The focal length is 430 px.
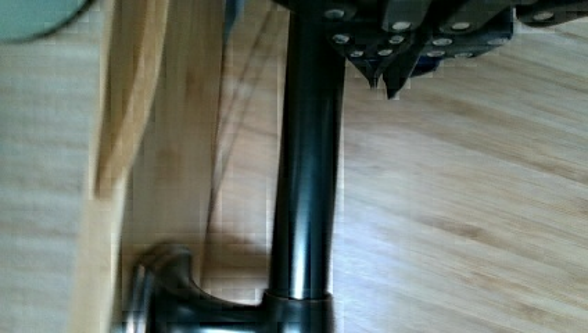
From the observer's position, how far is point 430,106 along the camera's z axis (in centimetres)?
22.0

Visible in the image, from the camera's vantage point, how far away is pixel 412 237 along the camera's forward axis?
0.216 meters

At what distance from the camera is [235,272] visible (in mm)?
214

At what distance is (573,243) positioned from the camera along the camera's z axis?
21.1 centimetres

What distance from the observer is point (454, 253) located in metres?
0.215

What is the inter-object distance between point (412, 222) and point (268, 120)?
0.294ft

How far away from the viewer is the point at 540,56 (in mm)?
220

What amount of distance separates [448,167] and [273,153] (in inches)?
3.51

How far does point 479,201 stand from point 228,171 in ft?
0.418

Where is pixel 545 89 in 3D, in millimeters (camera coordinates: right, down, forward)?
(125, -37, 218)

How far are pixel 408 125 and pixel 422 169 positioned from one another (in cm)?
2.4

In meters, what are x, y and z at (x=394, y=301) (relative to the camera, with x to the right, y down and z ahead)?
(0.047, 0.070, 0.214)

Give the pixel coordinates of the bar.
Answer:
(305, 172)

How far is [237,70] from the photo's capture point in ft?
0.720

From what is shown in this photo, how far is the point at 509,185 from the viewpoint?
0.709 ft
